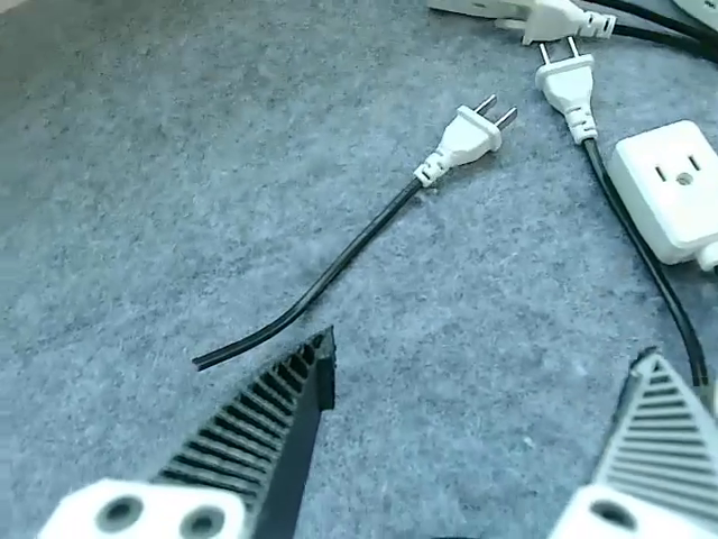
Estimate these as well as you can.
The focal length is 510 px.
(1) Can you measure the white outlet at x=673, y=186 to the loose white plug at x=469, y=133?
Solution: Roughly 3.2 inches
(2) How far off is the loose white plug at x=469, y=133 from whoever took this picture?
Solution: Roughly 8.6 inches
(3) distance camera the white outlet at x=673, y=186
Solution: Roughly 7.1 inches
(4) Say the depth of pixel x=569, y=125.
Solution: Roughly 8.5 inches
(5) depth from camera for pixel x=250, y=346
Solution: Roughly 7.8 inches
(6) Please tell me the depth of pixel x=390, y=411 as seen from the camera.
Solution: Roughly 7.6 inches
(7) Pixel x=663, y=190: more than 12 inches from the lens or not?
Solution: No
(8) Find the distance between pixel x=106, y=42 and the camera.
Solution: Roughly 13.0 inches
